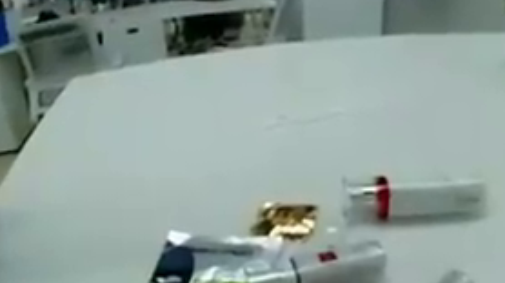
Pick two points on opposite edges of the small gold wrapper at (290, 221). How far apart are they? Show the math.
Real span ≈ 6.1 cm
Opposite edges: (259, 218), (315, 224)
Span in the image = √((315 − 259)² + (224 − 218)²) = 56 px
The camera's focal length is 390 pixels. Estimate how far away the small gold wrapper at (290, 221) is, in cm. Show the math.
Depth = focal length × real span ÷ span in the image = 390 × 6.1 ÷ 56 = 42.5 cm
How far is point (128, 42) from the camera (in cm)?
221.1
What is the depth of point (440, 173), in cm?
47.9
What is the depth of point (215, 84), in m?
0.866
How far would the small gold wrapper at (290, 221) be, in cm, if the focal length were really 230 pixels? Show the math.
Depth = focal length × real span ÷ span in the image = 230 × 6.1 ÷ 56 = 25.1 cm
